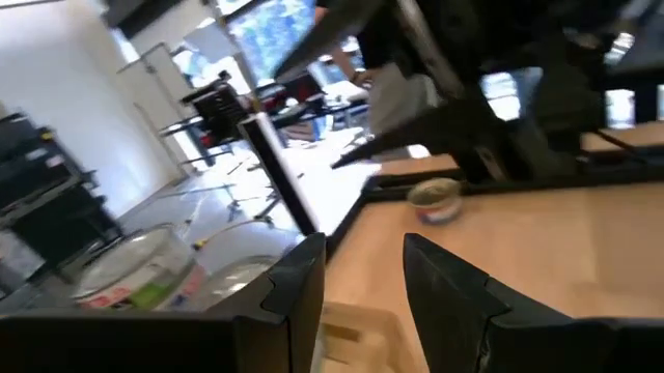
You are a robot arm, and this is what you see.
Q1. gripper aperture needed for the can at pixel x=434, y=196?
A1. around 9 centimeters

